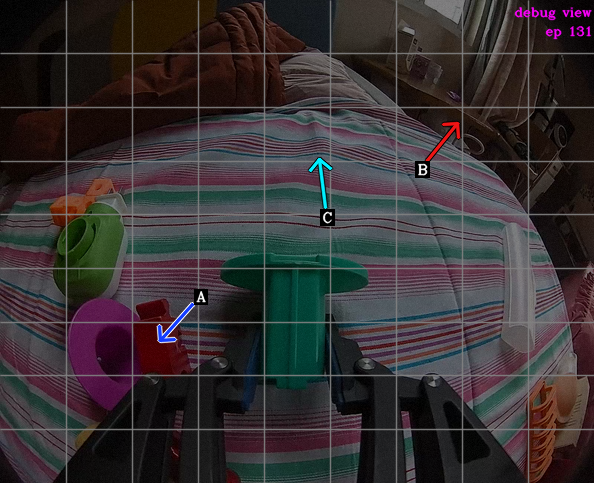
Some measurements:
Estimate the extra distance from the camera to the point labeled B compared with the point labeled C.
36.8 cm
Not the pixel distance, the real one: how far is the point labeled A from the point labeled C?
18.5 cm
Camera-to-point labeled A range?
7.9 cm
